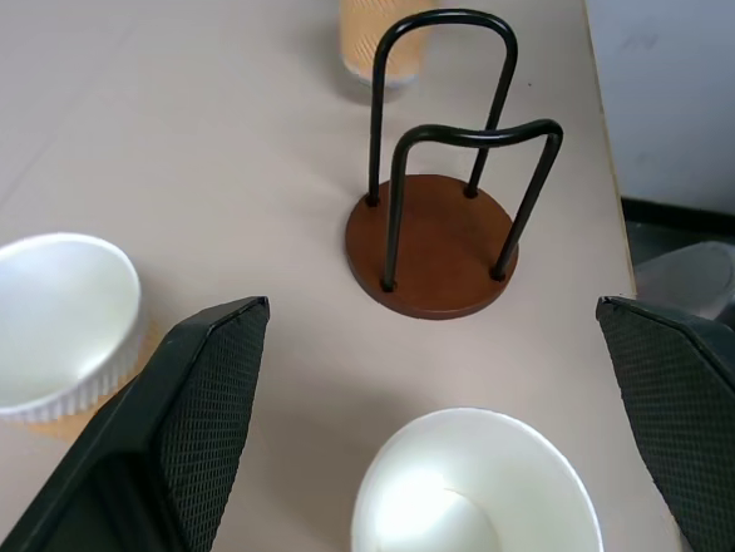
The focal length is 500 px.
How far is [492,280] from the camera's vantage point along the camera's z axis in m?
0.28

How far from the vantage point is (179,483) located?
6.4 centimetres

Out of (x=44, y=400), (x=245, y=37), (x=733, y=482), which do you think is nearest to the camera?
(x=733, y=482)

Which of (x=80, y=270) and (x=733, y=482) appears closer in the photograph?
(x=733, y=482)

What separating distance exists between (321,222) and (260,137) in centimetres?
8.6

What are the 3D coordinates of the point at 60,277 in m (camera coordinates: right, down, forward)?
(-0.124, 0.001, 0.201)

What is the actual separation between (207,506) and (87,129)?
0.35 m

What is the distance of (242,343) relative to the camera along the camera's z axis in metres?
0.09

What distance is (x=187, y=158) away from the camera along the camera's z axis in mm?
332

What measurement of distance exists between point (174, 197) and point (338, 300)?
0.419ft

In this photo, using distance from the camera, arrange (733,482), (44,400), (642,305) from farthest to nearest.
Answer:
(44,400) > (642,305) > (733,482)

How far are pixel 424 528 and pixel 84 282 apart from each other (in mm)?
180

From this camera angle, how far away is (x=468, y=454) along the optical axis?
0.19 meters

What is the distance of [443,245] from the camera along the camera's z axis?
29.1cm

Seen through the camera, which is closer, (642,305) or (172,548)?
(172,548)

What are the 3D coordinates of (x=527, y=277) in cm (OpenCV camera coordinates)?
(9.5, 0.1, 29.0)

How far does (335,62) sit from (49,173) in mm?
219

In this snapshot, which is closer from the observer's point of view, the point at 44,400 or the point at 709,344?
the point at 709,344

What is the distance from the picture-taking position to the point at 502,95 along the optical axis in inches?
9.63

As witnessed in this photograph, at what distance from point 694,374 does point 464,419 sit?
0.331 ft

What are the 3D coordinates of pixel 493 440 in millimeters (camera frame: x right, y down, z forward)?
(45, 59, 174)

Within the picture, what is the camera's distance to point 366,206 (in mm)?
308

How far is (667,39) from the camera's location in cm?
79.9
